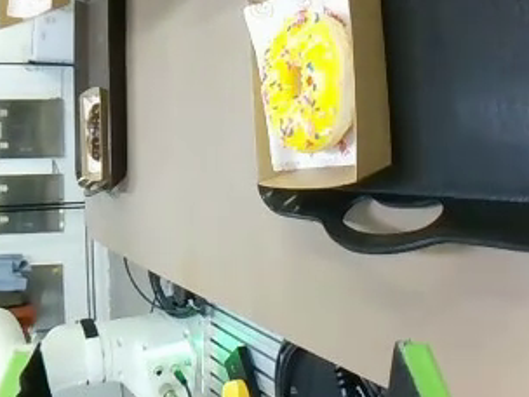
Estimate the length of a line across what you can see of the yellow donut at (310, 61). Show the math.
Physical size ≈ 9.3 cm
Edge pixels: (304, 11), (310, 152)
Apparent size = sqrt((310 - 304)^2 + (152 - 11)^2) = 141 px
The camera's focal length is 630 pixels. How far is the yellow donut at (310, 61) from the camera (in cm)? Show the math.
Depth = focal length * physical size / apparent size = 630 * 9.3 / 141 = 41.6 cm
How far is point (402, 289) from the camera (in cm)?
37.5
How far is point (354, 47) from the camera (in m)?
0.360
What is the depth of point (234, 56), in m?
0.591
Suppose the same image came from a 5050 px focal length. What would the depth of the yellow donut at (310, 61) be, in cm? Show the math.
Depth = focal length * physical size / apparent size = 5050 * 9.3 / 141 = 333.1 cm
